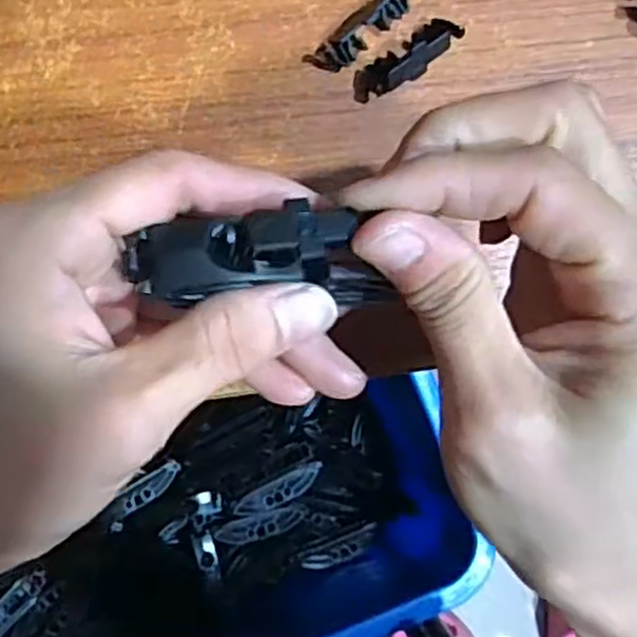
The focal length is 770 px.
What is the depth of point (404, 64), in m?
0.248
